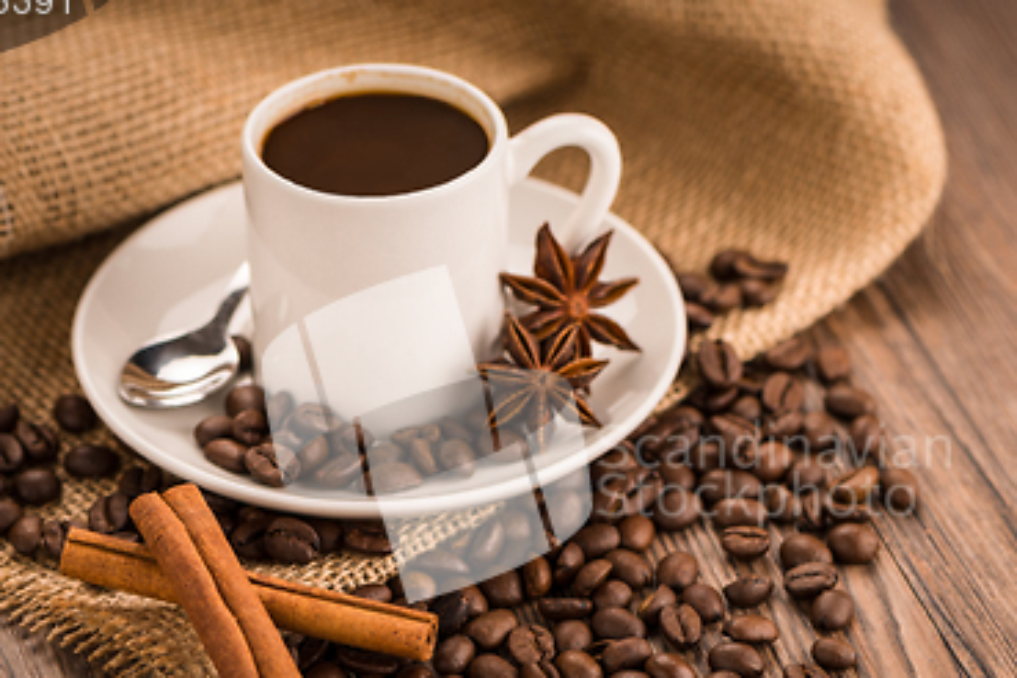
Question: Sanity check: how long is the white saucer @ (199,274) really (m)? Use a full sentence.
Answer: The estimate for the length of the white saucer @ (199,274) is 0.131 m.

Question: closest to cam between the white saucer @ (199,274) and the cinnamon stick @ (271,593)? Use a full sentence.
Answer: Out of the white saucer @ (199,274) and the cinnamon stick @ (271,593), closest to the camera is the cinnamon stick.

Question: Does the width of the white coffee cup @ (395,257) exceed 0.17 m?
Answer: No

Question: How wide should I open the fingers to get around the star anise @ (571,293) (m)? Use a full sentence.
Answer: The physical width of the star anise @ (571,293) comes out to 0.030 m.

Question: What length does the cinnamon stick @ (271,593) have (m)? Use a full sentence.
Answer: A ruler laid along the cinnamon stick @ (271,593) would read about 0.070 m.

